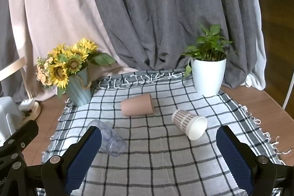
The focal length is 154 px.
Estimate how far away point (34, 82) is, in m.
0.675
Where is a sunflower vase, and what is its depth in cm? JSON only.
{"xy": [79, 92], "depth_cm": 59.1}
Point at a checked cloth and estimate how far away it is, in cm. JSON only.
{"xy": [156, 173], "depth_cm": 33.8}
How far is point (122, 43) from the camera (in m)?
0.714
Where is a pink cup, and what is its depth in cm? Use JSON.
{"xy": [137, 105], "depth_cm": 51.5}
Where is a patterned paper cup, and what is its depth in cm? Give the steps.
Location: (189, 124)
Edge pixels: (181, 130), (197, 115)
Apparent span = √((197 − 181)² + (130 − 115)²) = 22 px
Real span ≈ 6.1 cm
Depth = focal length × real span / apparent span = 154 × 6.1 / 22 = 42.7 cm
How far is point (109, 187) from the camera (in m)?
0.302
